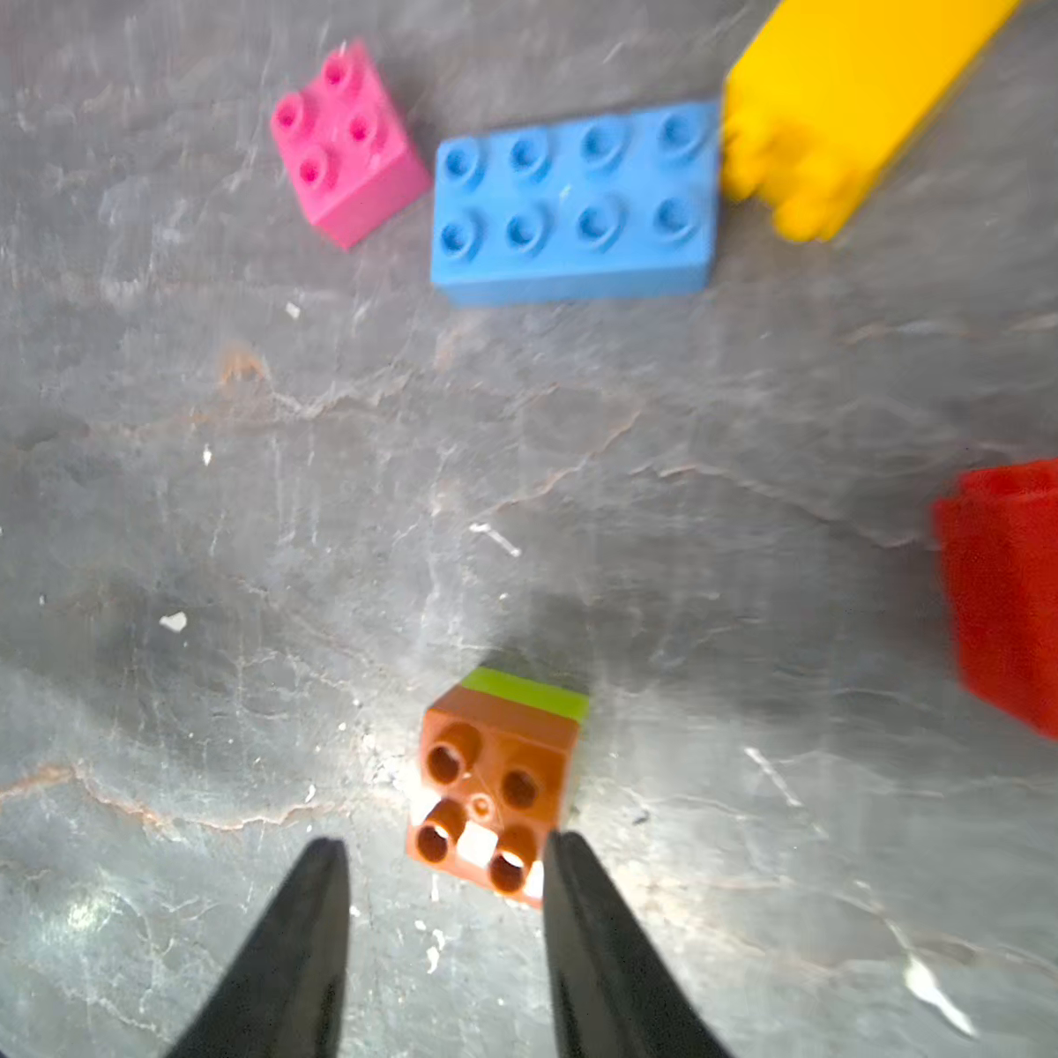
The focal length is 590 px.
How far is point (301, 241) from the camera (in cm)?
18.1
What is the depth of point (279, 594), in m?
0.187
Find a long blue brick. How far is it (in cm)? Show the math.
Location: (577, 207)
Edges: (435, 211), (718, 197)
Span in pixels = √((718 - 435)² + (211 - 197)²) = 283 px
Real span ≈ 6.4 cm
Depth = focal length × real span / span in pixels = 590 × 6.4 / 283 = 13.3 cm
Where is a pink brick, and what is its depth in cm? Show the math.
Location: (359, 174)
Edges: (288, 177), (400, 119)
Span in pixels = √((400 - 288)² + (177 - 119)²) = 126 px
Real span ≈ 3.2 cm
Depth = focal length × real span / span in pixels = 590 × 3.2 / 126 = 15.0 cm
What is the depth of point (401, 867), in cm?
17.4
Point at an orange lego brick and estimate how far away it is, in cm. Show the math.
Location: (500, 740)
Edges: (420, 765), (566, 802)
Span in pixels = √((566 - 420)² + (802 - 765)²) = 151 px
Real span ≈ 3.0 cm
Depth = focal length × real span / span in pixels = 590 × 3.0 / 151 = 11.7 cm
